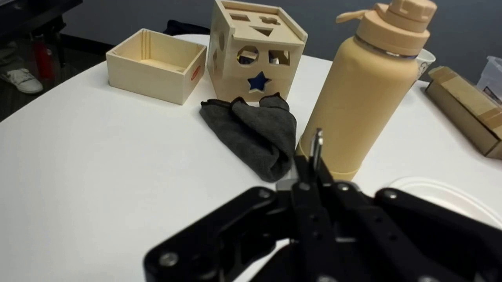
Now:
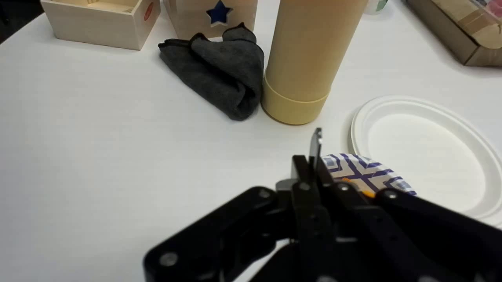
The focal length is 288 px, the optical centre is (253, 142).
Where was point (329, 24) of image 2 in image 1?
[371, 105]
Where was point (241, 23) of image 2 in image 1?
[277, 93]
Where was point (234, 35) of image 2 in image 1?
[270, 103]
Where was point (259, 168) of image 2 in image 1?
hidden
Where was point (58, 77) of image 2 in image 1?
[105, 120]
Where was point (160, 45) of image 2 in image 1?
[202, 103]
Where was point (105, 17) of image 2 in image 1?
[159, 73]
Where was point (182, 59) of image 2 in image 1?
[221, 118]
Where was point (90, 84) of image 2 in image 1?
[133, 130]
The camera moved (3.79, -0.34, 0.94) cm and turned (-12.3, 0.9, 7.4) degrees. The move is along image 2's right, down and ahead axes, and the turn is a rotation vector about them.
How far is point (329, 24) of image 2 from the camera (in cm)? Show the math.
Match in image 1: (371, 105)
Lens distortion: small
With the camera's turn undone = (371, 105) rotated by (12.3, -0.9, -7.4) degrees = (362, 24)
Parallax in x = 362 - 329 = 33 px
Pixels from centre = 362 - 253 = 109 px
Depth = (focal length · move right - pixels from centre · move ahead) / parallax = (288 · 3.79 - 109 · 0.94) / 33 = (1091.52 - 102.46) / 33 = 989.06 / 33 = 30.0 cm
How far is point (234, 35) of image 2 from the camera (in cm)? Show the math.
Match in image 1: (270, 103)
Lens distortion: small
With the camera's turn undone = (270, 103) rotated by (12.3, -0.9, -7.4) degrees = (257, 36)
Parallax in x = 257 - 234 = 23 px
Pixels from centre = 257 - 253 = 4 px
Depth = (focal length · move right - pixels from centre · move ahead) / parallax = (288 · 3.79 - 4 · 0.94) / 23 = (1091.52 - 3.76) / 23 = 1087.76 / 23 = 47.3 cm
